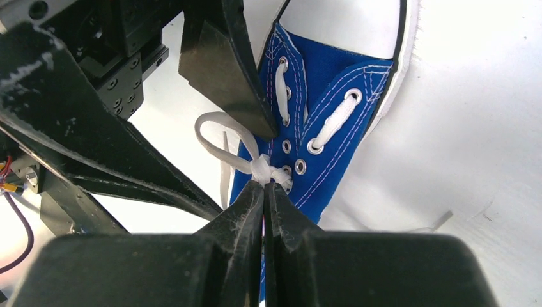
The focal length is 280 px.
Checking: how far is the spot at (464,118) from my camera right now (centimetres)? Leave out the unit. 16.3
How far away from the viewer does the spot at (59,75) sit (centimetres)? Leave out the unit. 7.4
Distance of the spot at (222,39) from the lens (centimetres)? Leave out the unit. 13.5
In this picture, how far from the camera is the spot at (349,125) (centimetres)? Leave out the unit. 15.1
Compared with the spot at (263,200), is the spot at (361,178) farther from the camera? Yes
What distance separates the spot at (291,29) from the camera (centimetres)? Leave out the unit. 15.9
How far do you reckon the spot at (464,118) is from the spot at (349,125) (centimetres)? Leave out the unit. 7.4
